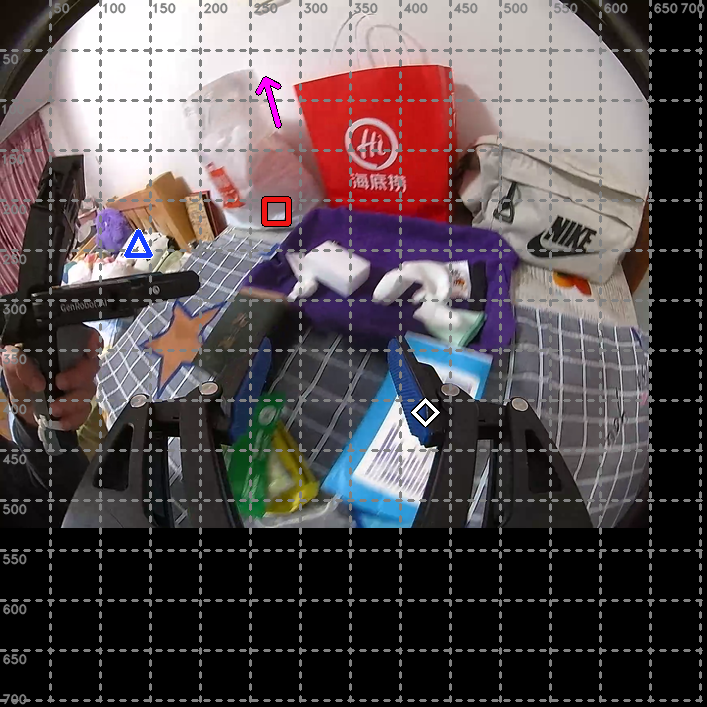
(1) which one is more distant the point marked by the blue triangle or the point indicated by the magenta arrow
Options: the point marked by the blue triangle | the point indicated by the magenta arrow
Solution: the point marked by the blue triangle
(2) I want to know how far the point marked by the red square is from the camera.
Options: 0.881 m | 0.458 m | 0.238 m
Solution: 0.458 m
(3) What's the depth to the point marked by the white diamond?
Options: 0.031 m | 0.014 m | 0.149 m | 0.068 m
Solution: 0.068 m
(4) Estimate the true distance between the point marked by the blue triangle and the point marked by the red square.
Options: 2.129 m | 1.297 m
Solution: 1.297 m
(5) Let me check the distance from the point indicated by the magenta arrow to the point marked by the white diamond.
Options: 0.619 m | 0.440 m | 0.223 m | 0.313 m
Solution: 0.619 m
